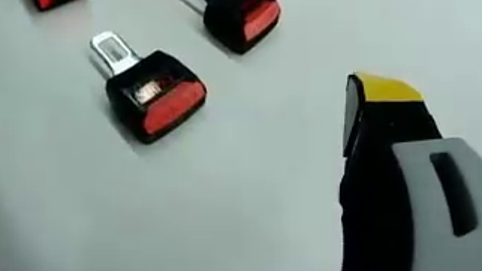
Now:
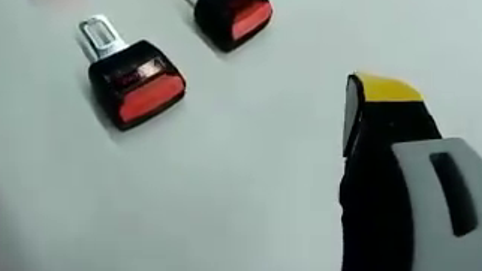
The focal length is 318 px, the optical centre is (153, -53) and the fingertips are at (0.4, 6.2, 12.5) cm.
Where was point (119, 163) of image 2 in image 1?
[141, 176]
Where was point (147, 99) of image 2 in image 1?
[169, 109]
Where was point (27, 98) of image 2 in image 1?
[44, 119]
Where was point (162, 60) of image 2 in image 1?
[180, 68]
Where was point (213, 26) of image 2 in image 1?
[224, 31]
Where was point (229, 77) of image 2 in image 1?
[246, 79]
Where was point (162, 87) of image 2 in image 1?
[183, 95]
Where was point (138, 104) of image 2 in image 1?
[161, 114]
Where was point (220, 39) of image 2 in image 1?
[233, 42]
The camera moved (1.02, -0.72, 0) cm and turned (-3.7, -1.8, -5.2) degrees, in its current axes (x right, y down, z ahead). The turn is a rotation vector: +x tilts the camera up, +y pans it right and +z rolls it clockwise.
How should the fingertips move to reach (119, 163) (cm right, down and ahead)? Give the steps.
Same point in image 1: (141, 176)
Lens distortion: too large to triangulate
Depth by eye ≈ 16.1 cm
Right of the camera ≈ -2.1 cm
Down from the camera ≈ 13.3 cm
From the fingertips = (right, down, depth) - fingertips = (-2.1, 13.3, 16.1) - (0.4, 6.2, 12.5) = (-2.5, 7.1, 3.6) cm
Would the fingertips close on that exact spot? no
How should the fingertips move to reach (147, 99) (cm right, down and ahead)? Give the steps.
Same point in image 1: (169, 109)
Lens distortion: noticeable, but triangulation still works here
With the camera's turn undone = (169, 109) rotated by (3.7, 1.8, 5.2) degrees = (165, 85)
Shift in x = 165 - 147 = 18 px
Pixels from centre = 165 - 153 = 12 px
Depth = (focal length × move right - pixels from centre × move ahead) / shift = (318 × 1.02 - 12 × 0) / 18 = (324.36 - 0) / 18 = 324.36 / 18 = 18.0 cm
Right of the camera ≈ -0.4 cm
Down from the camera ≈ 9.4 cm
From the fingertips = (right, down, depth) - fingertips = (-0.4, 9.4, 18.0) - (0.4, 6.2, 12.5) = (-0.8, 3.2, 5.5) cm
Would the fingertips close on that exact spot? no
